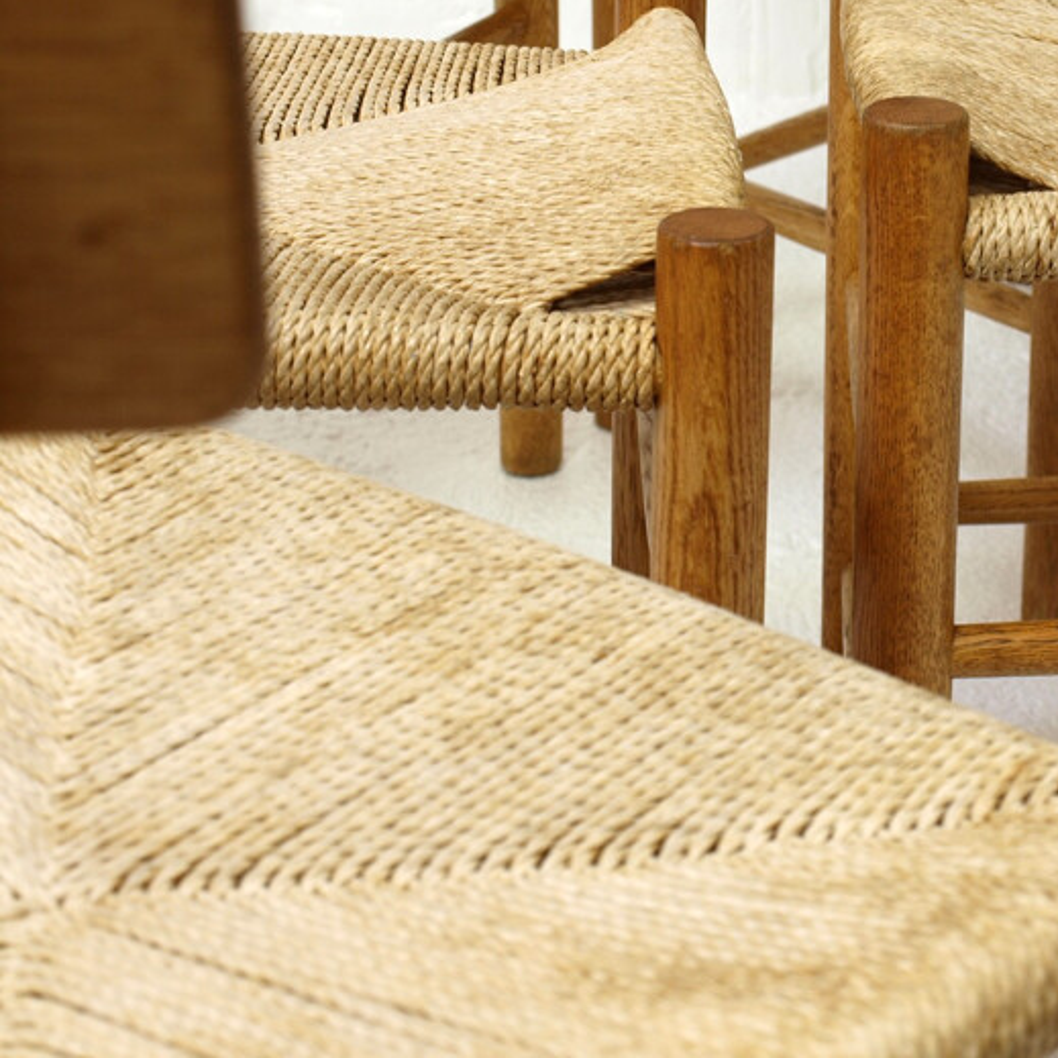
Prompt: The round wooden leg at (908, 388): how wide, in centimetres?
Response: 3.7 centimetres

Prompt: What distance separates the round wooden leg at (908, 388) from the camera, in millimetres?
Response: 1368 millimetres

